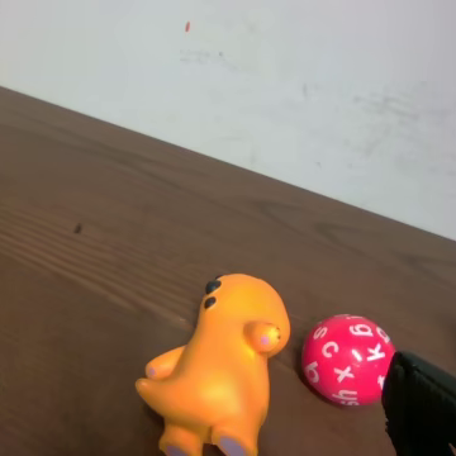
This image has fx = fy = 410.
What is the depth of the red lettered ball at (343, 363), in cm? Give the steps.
True size ≈ 6.3 cm
Edge pixels: (332, 401), (359, 317)
Size in the image = √((359 − 332)² + (401 − 317)²) = 88 px
Depth = focal length × true size ÷ size in the image = 410 × 6.3 ÷ 88 = 29.4 cm
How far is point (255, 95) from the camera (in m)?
0.563
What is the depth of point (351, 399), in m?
0.282
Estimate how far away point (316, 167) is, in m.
0.586
